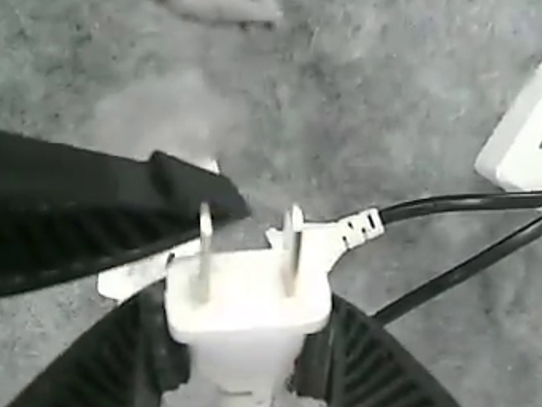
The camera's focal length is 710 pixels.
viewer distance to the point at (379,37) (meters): 0.237
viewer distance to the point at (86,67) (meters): 0.226
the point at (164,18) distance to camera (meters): 0.226
